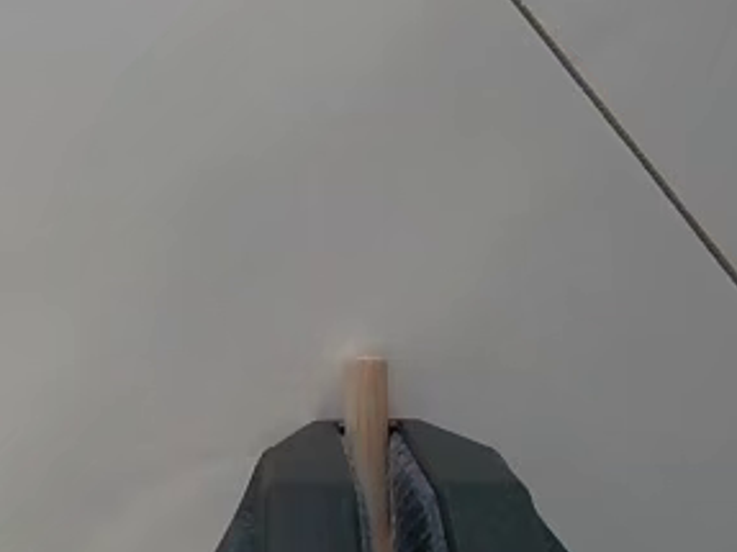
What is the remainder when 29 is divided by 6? The remainder is 5.
Any idea how far the point at <394, 178> is from the point at <73, 147>? Use mm. Tell me briefly. Roughly 35 millimetres.
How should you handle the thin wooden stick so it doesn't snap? Grip it gently and avoid bending it.
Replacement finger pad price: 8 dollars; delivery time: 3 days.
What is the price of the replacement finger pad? 8 dollars
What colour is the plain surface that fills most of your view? The surface is a plain light grey.
Could you tell me how far apart the chopstick at <365, 430> and the point at <625, 401> really are? Use mm. Tell me briefly. 32 millimetres
For my depth test, please say which of the point at <206, 388> and the point at <486, 3> is the farther object. Tell me briefly. the point at <486, 3>
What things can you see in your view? A wooden stick, dark gripper fingers, a thin cord-like line and a grey surface.
